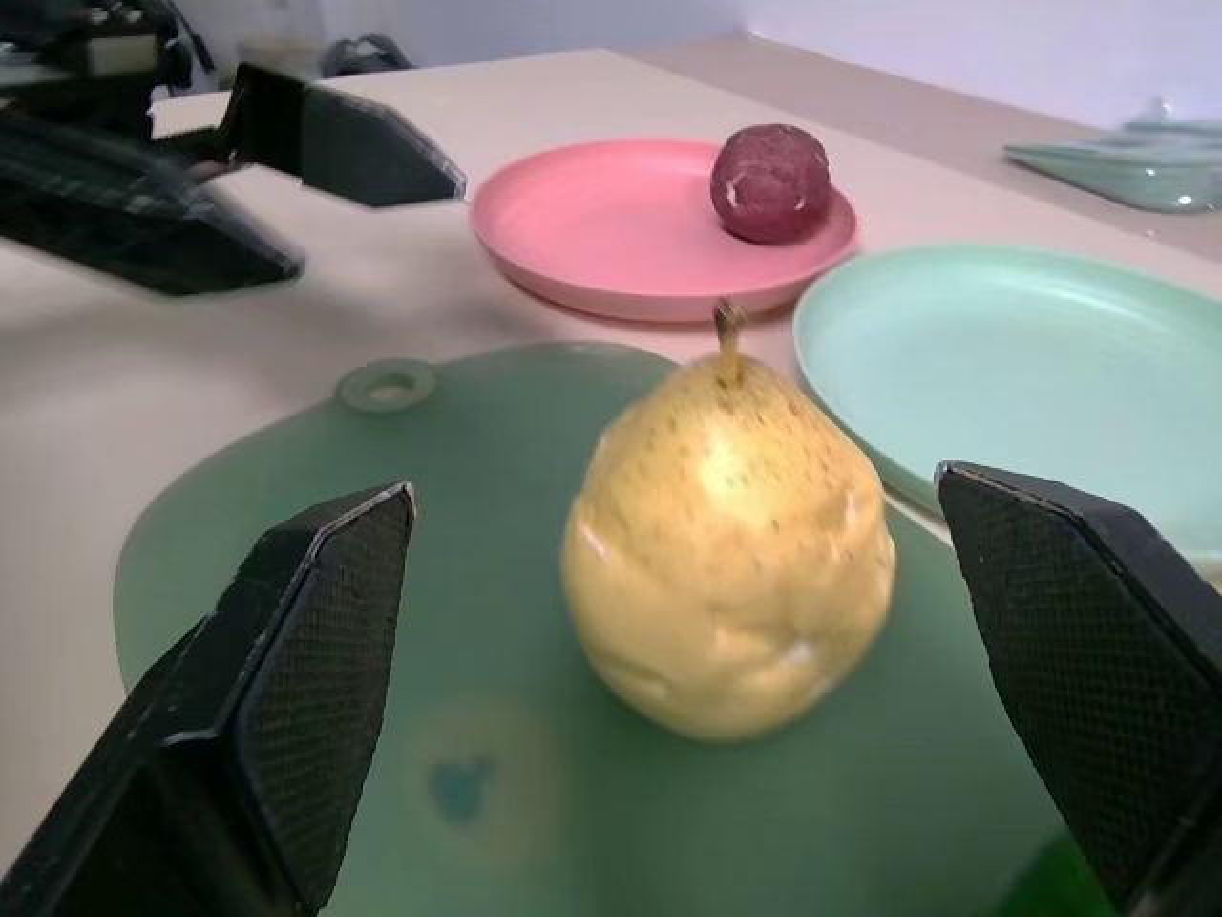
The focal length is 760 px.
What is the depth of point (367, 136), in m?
0.21
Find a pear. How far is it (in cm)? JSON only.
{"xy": [728, 553], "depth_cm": 13.8}
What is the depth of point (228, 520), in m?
0.23
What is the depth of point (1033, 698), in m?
0.08
